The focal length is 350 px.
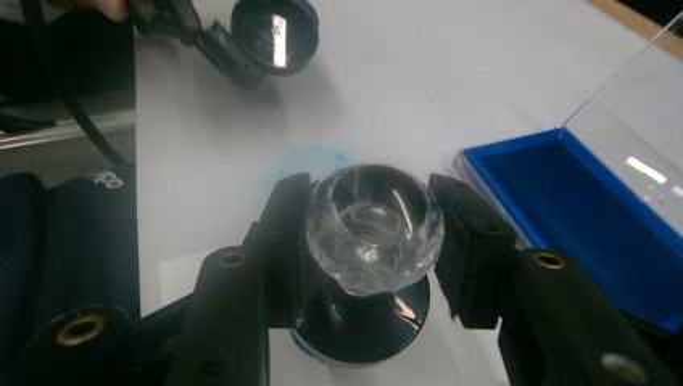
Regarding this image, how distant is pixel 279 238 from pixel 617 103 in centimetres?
34.0

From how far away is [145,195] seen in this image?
204mm

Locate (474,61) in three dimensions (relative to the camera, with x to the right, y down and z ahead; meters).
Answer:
(0.122, -0.120, 0.316)

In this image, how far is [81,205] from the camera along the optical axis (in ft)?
0.795

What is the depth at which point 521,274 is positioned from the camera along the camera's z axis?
70mm

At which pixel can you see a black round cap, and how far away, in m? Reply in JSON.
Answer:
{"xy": [276, 36], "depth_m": 0.209}

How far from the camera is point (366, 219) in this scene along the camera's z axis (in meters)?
0.091

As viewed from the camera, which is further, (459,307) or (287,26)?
(287,26)

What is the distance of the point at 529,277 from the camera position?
0.067m

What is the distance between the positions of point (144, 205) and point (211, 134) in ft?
0.214

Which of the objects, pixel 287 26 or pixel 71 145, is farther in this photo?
pixel 71 145

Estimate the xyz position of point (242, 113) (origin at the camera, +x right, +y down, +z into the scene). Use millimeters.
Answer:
(-70, -58, 251)

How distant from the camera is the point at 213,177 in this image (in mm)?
215

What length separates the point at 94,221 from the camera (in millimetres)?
232

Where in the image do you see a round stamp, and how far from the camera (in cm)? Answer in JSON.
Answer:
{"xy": [374, 219], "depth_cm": 9.1}

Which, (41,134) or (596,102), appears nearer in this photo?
(596,102)

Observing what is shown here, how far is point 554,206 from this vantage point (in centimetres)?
20.2

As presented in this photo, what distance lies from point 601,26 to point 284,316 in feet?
1.543

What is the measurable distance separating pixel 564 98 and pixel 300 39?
0.228m
